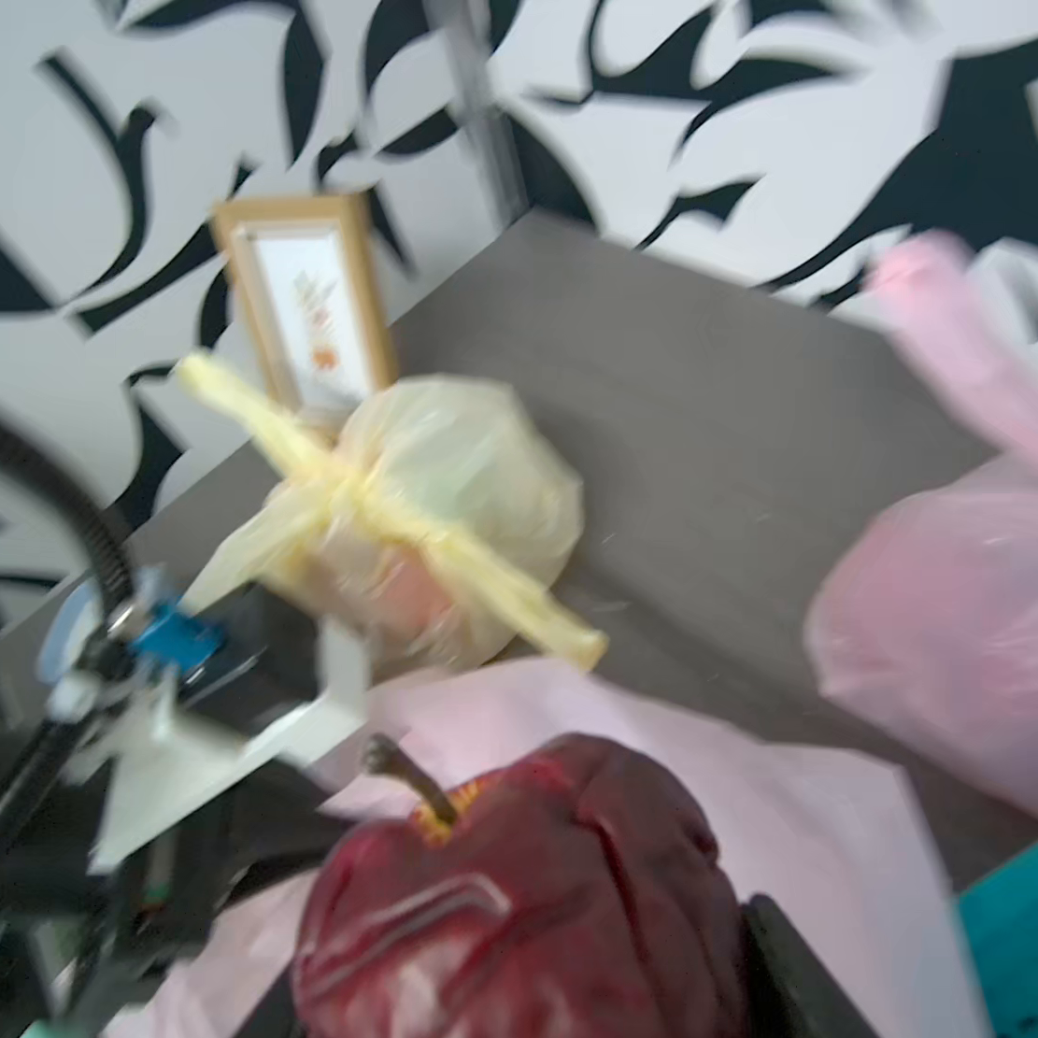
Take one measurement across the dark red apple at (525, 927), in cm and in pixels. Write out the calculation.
Real size: about 5.0 cm
Endpoints: (300, 927), (743, 927)
Apparent size = 743 - 300 = 443 px
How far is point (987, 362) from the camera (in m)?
0.267
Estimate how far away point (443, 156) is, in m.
0.707
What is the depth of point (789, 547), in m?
0.440
